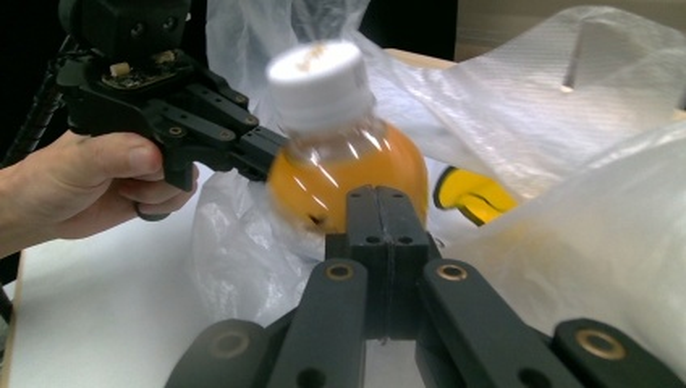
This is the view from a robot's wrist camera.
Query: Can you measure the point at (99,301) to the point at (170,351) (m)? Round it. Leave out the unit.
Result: 0.10
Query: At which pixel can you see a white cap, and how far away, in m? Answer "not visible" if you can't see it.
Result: (316,75), 0.10 meters
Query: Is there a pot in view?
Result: nope
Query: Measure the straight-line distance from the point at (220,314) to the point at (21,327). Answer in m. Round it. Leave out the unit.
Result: 0.17
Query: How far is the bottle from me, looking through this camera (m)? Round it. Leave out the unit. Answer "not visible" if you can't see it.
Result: 0.10
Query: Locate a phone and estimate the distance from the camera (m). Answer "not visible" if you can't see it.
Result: not visible
